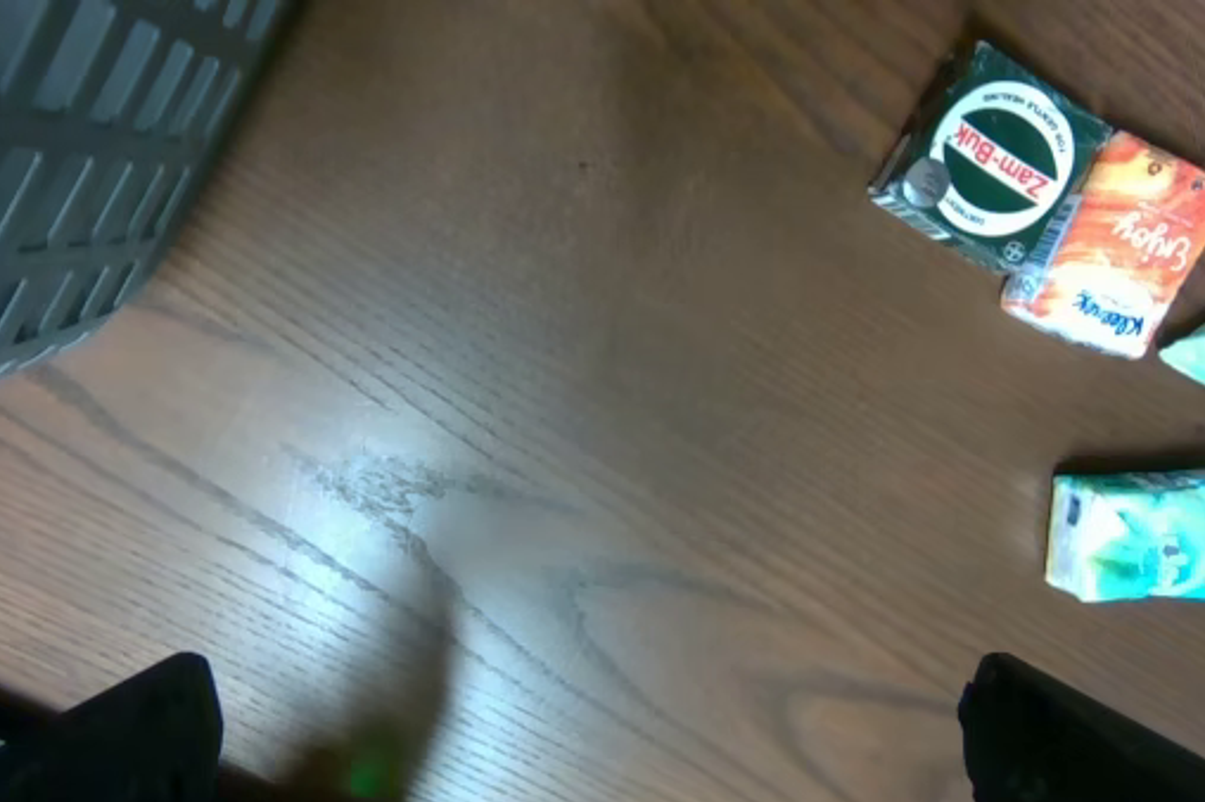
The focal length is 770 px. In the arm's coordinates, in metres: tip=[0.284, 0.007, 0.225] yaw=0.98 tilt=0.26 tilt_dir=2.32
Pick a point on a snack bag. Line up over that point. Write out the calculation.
Snack bag: pixel (1092, 288)
Where the gripper would land: (547, 395)
Gap right in the picture ≈ 0.208 m
Gap up in the picture ≈ 0.048 m
Picture right, in the arm's axes = (cos(yaw), sin(yaw)) = (cos(0.98), sin(0.98)) = (0.557, 0.830)
Picture up, in the arm's axes = (-sin(yaw), cos(yaw)) = (-0.830, 0.557)
Move = gap right * picture right + gap up * picture up = 0.208 * (0.557, 0.830) + 0.048 * (-0.830, 0.557) = (0.076, 0.199) m
Target = tip + move = (0.284, 0.007) + (0.076, 0.199) = (0.360, 0.206) m
Distance to move = sqrt(0.076^2 + 0.199^2) = 0.213 m
Lined up before moving (within 0.02 m)? 0.213 >= 0.02, so no
